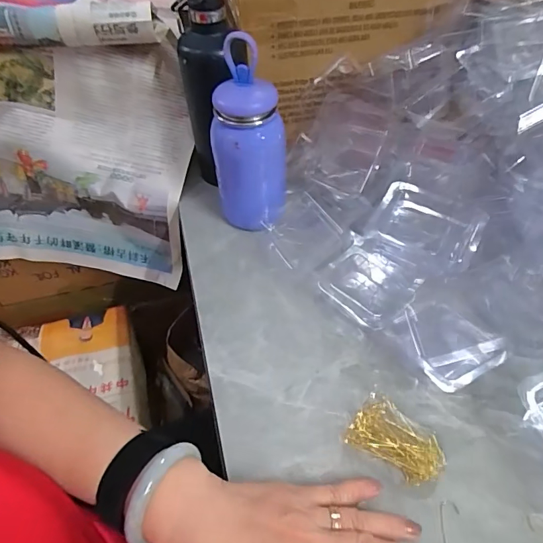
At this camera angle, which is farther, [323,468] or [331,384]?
[331,384]

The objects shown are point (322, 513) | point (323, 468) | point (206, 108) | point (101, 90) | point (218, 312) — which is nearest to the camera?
point (322, 513)

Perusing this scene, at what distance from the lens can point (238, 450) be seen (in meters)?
0.34

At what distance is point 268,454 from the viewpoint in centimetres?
33.5

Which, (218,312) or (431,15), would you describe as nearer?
(218,312)

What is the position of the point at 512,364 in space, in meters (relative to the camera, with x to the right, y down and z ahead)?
(0.214, 0.083, 0.365)

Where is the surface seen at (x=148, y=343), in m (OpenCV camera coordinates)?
(-0.240, 0.142, 0.852)

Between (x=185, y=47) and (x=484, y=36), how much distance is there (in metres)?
0.30

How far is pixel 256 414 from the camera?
1.166 feet

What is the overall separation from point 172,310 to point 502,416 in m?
0.63

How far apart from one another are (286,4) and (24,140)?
34.5 centimetres

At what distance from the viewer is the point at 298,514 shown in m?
0.28

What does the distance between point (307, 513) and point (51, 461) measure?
0.568ft

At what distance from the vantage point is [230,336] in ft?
1.33

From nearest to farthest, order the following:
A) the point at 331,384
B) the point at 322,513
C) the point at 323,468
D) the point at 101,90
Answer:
the point at 322,513
the point at 323,468
the point at 331,384
the point at 101,90

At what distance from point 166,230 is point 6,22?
25.7 centimetres

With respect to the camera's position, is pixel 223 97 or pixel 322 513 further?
pixel 223 97

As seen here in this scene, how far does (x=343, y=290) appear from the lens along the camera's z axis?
42.8 cm

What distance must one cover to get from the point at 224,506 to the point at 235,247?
0.28 m

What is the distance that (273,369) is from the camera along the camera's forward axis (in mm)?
378

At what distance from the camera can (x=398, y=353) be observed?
380 millimetres

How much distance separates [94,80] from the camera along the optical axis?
1.667 feet

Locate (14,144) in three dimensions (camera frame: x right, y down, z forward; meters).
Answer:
(-0.307, -0.153, 0.535)
